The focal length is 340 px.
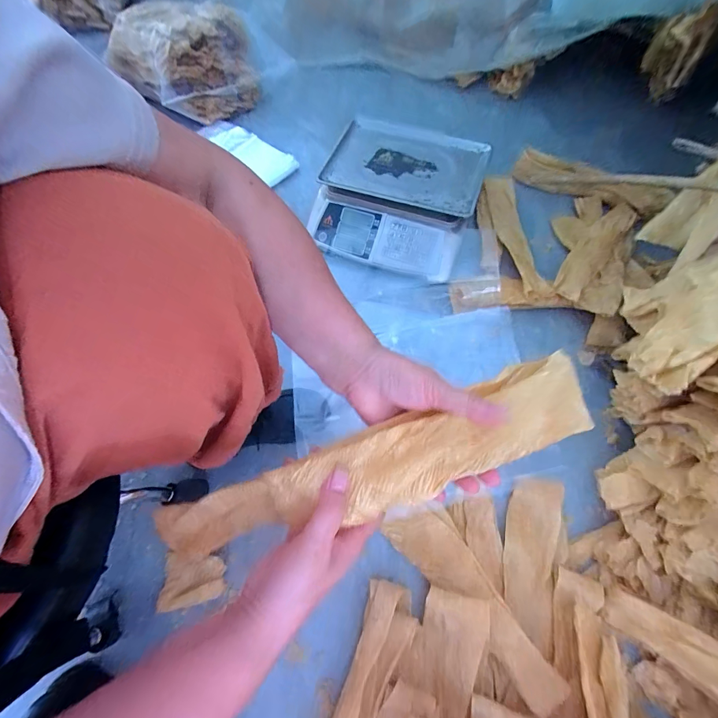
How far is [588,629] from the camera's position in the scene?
17.23 inches

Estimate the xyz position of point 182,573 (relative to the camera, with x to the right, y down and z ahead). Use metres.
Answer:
(-0.259, 0.315, 0.494)

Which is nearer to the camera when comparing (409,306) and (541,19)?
(409,306)

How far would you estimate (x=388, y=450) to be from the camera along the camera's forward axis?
0.275m

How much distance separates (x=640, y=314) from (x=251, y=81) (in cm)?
119.1

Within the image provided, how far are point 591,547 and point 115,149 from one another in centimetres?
71.0

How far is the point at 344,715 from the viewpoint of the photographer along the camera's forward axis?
41.0 centimetres

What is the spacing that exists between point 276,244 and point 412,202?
493 millimetres

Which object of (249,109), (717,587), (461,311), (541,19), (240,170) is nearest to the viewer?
(240,170)

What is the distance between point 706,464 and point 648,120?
110.2 centimetres

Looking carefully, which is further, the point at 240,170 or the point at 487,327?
the point at 487,327

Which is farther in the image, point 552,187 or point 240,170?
point 552,187

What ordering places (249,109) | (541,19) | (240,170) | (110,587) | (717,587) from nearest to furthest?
(240,170)
(717,587)
(110,587)
(541,19)
(249,109)

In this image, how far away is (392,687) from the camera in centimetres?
41.9

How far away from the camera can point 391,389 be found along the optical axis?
278 mm

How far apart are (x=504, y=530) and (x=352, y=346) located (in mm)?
415

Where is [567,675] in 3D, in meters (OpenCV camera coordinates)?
(0.270, 0.409, 0.434)

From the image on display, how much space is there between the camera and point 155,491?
1.604 ft

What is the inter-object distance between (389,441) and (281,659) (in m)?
0.415

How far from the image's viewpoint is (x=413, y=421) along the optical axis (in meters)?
0.275

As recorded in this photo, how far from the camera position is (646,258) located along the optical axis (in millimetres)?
721

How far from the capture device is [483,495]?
1.685ft

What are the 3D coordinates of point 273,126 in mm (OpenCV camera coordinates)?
(-262, -713, 1030)
